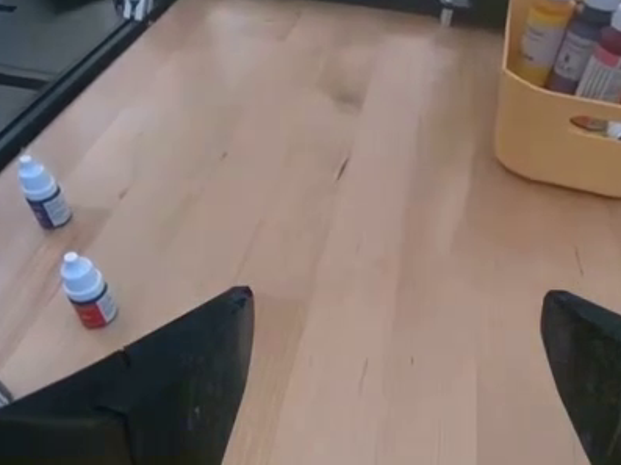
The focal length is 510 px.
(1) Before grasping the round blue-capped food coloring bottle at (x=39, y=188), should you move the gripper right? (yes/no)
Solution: no
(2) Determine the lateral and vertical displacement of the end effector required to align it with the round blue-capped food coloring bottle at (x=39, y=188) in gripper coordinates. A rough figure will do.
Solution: left 19 centimeters, down 2 centimeters
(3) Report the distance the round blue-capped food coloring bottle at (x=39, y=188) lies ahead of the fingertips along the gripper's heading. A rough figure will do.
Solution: about 18 centimeters
